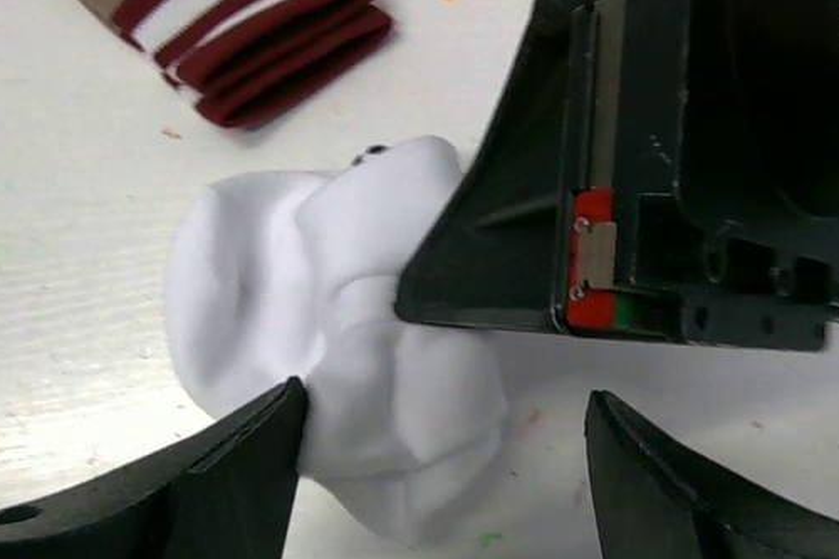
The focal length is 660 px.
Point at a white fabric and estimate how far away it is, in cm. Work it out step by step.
Location: (286, 261)
Opposite edges: (298, 174), (367, 526)
Span in the image = sqrt((367 - 298)**2 + (526 - 174)**2) = 359 px
True span ~ 10.2 cm
Depth = focal length * true span / span in the image = 660 * 10.2 / 359 = 18.8 cm
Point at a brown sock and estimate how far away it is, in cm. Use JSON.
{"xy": [245, 9], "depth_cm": 21.9}
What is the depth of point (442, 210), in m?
0.159
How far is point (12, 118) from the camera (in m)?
0.213
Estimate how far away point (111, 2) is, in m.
0.219
